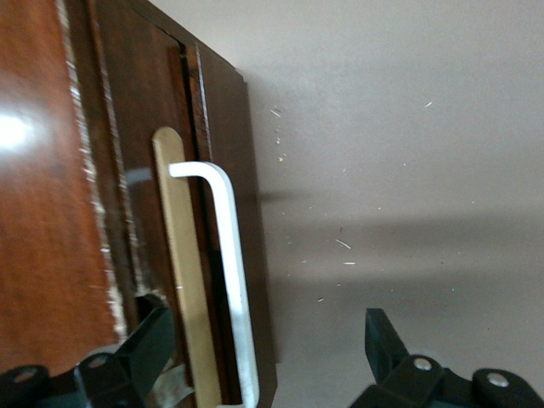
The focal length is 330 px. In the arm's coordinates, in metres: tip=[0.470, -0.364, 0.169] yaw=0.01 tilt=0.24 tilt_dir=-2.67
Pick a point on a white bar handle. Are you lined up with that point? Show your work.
White bar handle: at (234, 272)
Spot straight below the gripper: (301, 235)
Offset right in the image ~ -0.017 m
Offset up in the image ~ 0.021 m (measured parallel to the ground, though from here the point appears below the landing spot)
Image right, in the arm's axes = (cos(yaw), sin(yaw)) = (cos(0.01), sin(0.01)) = (1.000, 0.010)
Image up, in the arm's axes = (-sin(yaw), cos(yaw)) = (-0.010, 1.000)
Move = offset right * image right + offset up * image up = -0.017 * (1.000, 0.010) + 0.021 * (-0.010, 1.000) = (-0.017, 0.021) m
New position = tip + move = (0.470, -0.364) + (-0.017, 0.021) = (0.453, -0.343) m
Distance to move = sqrt((-0.017)**2 + 0.021**2) = 0.027 m
Lined up (within 0.02 m)? 0.027 >= 0.02, so no
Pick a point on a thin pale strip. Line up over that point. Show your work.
Thin pale strip: at (183, 281)
Spot straight below the gripper: (301, 235)
Offset right in the image ~ -0.040 m
Offset up in the image ~ 0.021 m (measured parallel to the ground, though from here the point appears below the landing spot)
Image right, in the arm's axes = (cos(yaw), sin(yaw)) = (cos(0.01), sin(0.01)) = (1.000, 0.010)
Image up, in the arm's axes = (-sin(yaw), cos(yaw)) = (-0.010, 1.000)
Move = offset right * image right + offset up * image up = -0.040 * (1.000, 0.010) + 0.021 * (-0.010, 1.000) = (-0.040, 0.021) m
New position = tip + move = (0.470, -0.364) + (-0.040, 0.021) = (0.430, -0.343) m
Distance to move = sqrt((-0.040)**2 + 0.021**2) = 0.045 m
Lined up to begin with (within 0.02 m)? 0.045 >= 0.02, so no
